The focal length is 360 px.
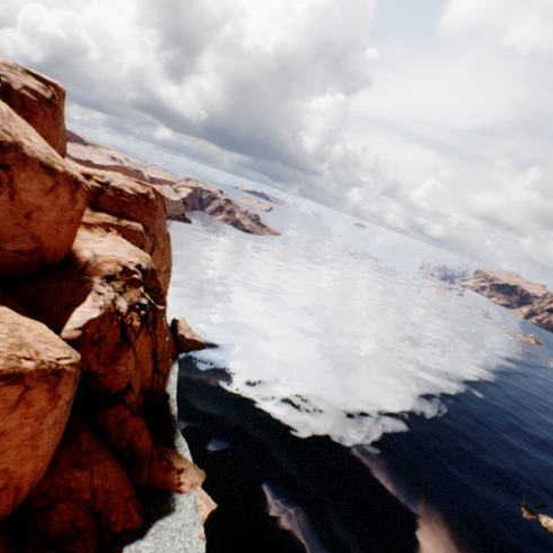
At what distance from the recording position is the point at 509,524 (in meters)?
40.8

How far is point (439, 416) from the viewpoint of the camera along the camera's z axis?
58353mm

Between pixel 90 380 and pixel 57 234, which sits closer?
pixel 90 380

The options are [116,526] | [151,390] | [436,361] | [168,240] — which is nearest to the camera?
[116,526]

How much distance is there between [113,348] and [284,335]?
4224 cm

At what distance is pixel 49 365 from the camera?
18909mm

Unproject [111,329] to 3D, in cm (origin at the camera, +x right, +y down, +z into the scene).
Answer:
(-1274, 413, 2670)

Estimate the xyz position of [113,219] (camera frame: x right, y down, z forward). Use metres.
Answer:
(-20.42, -7.03, 43.84)

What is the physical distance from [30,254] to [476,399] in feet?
247

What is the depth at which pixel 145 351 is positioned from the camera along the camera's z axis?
31.1 metres

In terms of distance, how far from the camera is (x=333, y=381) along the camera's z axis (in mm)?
56910

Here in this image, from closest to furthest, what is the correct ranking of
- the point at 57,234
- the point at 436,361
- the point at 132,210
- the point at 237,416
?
the point at 57,234, the point at 237,416, the point at 132,210, the point at 436,361

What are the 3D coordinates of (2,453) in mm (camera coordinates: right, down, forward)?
(-13945, 9060, 17037)

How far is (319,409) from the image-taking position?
159 feet

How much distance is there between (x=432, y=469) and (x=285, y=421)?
758 inches

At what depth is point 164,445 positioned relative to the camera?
1213 inches

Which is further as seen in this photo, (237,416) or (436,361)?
(436,361)

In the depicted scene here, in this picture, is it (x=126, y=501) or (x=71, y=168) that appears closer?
(x=126, y=501)

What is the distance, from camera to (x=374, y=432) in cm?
4804

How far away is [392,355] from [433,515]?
3999cm

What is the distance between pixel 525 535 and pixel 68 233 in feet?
182

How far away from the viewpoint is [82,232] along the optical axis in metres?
39.4

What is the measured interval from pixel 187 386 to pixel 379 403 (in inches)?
1186
